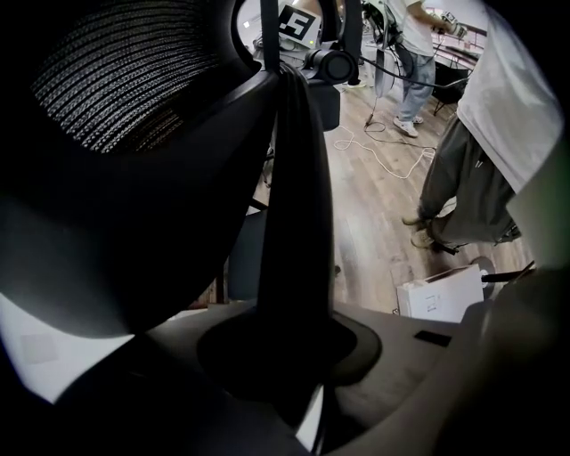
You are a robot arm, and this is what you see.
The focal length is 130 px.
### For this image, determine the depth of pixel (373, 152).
Maybe 106.3 cm.

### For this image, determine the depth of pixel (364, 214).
Maybe 97.4 cm.

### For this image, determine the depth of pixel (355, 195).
Maybe 104.9 cm.

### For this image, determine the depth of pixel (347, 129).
Maybe 128.5 cm.

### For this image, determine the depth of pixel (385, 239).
Maybe 84.9 cm.

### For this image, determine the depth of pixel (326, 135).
Maybe 140.2 cm.

